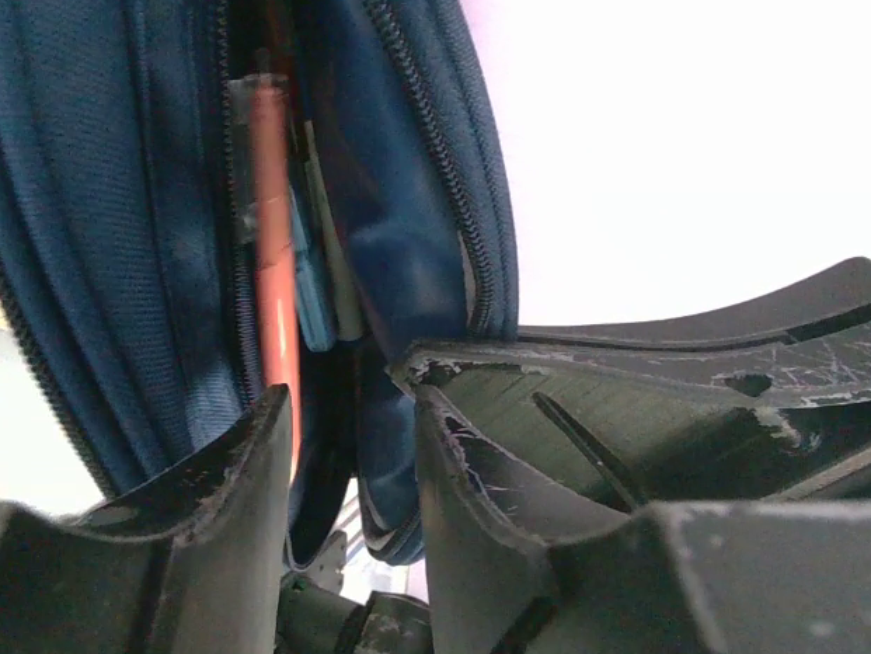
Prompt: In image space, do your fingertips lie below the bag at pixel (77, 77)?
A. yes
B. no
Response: A.

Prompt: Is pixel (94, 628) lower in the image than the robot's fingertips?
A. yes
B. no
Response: A.

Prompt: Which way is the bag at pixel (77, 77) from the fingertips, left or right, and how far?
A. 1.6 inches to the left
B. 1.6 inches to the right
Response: A.

